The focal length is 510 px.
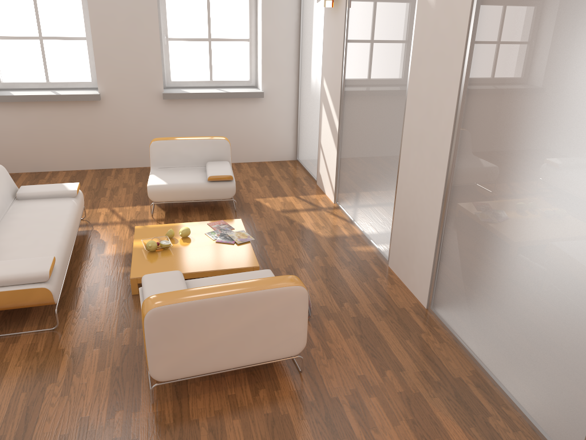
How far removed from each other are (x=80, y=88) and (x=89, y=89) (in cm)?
11

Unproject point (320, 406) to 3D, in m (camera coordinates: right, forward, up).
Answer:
(0.16, 2.88, -1.06)

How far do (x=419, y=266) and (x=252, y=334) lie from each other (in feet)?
5.30

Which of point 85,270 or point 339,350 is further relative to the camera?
point 85,270

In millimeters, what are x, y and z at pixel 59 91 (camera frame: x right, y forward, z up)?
(-3001, 6514, 1649)

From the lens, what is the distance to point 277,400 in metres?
2.92

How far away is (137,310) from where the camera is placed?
3.73 metres

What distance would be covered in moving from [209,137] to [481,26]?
3.55 m

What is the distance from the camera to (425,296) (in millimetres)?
3841

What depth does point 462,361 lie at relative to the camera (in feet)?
10.8

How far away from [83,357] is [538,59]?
3133 millimetres

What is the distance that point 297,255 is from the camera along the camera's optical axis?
15.1ft

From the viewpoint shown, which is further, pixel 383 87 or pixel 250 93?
pixel 250 93

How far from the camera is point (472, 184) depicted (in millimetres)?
3166

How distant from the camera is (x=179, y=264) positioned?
407 centimetres

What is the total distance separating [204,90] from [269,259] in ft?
10.7

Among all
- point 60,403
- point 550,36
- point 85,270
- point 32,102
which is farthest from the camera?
point 32,102

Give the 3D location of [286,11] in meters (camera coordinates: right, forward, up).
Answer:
(-0.08, 6.64, 2.72)

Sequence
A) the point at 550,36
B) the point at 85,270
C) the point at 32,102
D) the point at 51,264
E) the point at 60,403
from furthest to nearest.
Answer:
1. the point at 32,102
2. the point at 85,270
3. the point at 51,264
4. the point at 60,403
5. the point at 550,36

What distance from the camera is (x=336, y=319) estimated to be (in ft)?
12.1

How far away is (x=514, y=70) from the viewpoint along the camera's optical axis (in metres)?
2.72

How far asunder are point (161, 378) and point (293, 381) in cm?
79
